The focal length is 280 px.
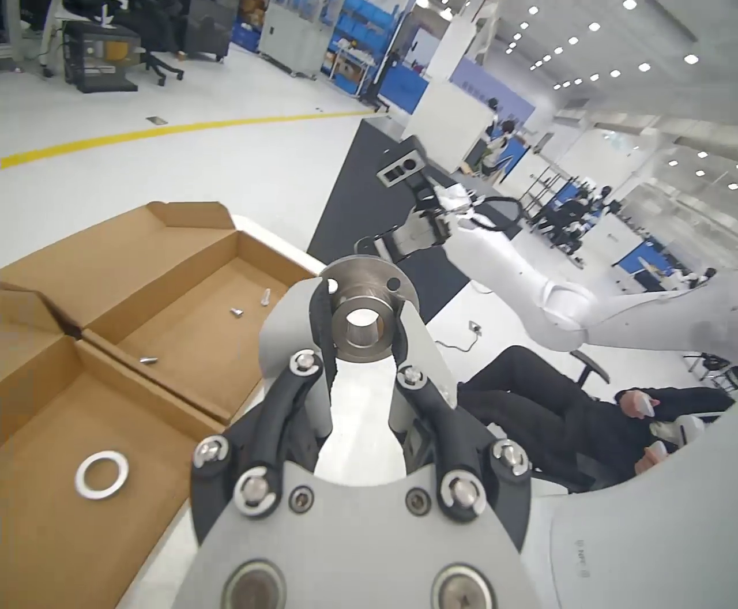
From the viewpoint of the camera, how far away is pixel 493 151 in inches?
160.43

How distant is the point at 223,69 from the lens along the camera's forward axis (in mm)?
3561

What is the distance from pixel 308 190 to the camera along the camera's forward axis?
2522 millimetres

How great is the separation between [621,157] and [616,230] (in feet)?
4.958

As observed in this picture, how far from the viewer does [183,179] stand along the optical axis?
5.943 ft

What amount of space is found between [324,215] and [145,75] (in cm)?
296.0

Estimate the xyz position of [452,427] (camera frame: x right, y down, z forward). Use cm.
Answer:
(2.6, 3.3, 7.5)

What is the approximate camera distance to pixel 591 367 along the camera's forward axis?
122.7cm

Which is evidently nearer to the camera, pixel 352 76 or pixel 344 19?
pixel 344 19

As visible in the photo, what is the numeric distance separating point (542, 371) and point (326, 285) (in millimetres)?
1339

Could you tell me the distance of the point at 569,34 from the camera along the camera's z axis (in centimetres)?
485.7

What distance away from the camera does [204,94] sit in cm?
279.0

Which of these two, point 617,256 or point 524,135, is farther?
point 524,135

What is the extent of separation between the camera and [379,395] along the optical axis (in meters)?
0.524

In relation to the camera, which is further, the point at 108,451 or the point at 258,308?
the point at 258,308

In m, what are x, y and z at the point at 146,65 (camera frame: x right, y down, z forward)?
(-2.205, -2.512, 2.589)

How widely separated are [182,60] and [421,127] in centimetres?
401.9

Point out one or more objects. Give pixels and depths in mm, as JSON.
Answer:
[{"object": "flanged hub", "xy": [364, 275], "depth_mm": 135}]
